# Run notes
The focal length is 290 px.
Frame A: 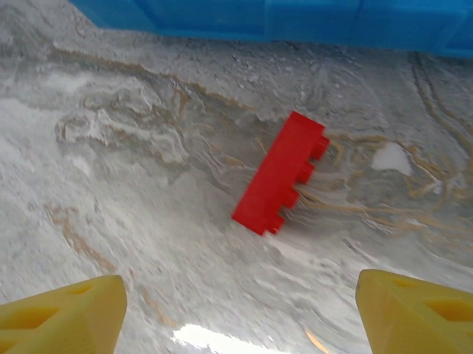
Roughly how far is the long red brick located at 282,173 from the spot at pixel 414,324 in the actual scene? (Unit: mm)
88 millimeters
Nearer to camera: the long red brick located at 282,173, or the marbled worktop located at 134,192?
the long red brick
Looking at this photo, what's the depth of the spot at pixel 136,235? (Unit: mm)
188 millimeters
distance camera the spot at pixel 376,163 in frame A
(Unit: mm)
166 millimeters
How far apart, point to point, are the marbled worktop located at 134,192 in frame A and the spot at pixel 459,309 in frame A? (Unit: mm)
174 millimeters
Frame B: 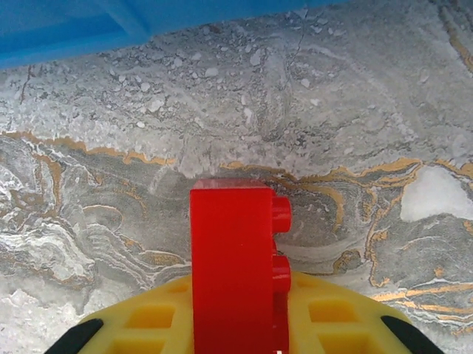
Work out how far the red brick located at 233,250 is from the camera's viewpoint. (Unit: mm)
66 millimeters
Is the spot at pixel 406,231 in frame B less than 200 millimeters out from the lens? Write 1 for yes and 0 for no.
1
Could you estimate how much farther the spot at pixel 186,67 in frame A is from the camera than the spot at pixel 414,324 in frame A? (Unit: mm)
128 millimeters
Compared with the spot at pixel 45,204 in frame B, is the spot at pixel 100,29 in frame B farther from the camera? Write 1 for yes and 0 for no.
0
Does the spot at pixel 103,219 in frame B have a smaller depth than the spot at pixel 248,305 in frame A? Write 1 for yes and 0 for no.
1
